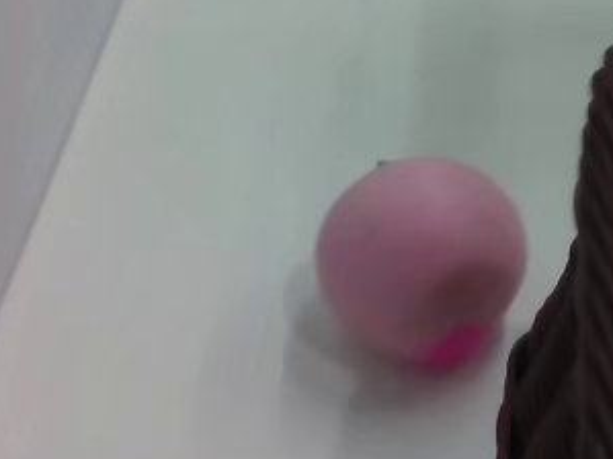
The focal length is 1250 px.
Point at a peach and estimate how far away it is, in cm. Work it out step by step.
Location: (423, 263)
Endpoints: (322, 222), (508, 303)
Size in pixels = sqrt((508 - 322)**2 + (303 - 222)**2) = 203 px
Real size ~ 6.2 cm
Depth = focal length * real size / size in pixels = 1250 * 6.2 / 203 = 38.2 cm
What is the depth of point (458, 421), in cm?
38.2
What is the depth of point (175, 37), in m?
0.52
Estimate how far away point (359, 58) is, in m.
0.51
